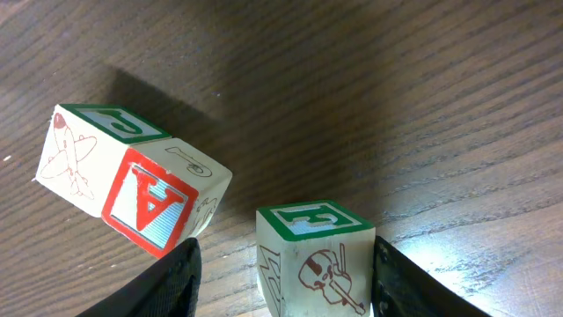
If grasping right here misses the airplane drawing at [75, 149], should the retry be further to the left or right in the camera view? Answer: left
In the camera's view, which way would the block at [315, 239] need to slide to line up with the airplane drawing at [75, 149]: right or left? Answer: left
